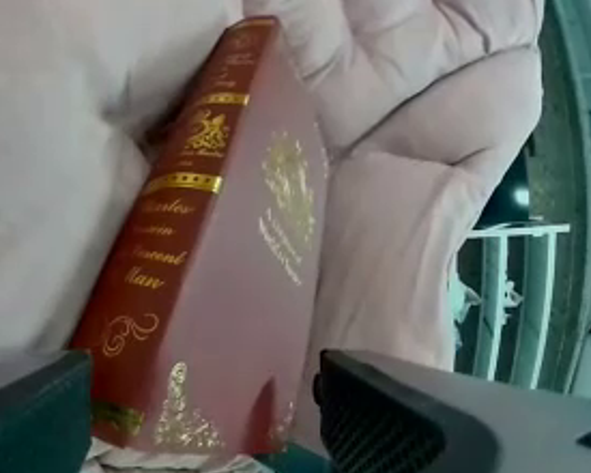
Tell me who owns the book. I can't tell who owns the book from this photo.
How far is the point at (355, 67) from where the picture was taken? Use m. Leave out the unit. 0.386
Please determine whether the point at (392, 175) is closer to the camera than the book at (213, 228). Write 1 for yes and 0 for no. 0
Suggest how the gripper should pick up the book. Grip firmly across the spine and covers
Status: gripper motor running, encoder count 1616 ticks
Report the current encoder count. The encoder count is 1616 ticks.
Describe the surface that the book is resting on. The book is resting on soft, wrinkled, pale pinkish-white fabric or padding.
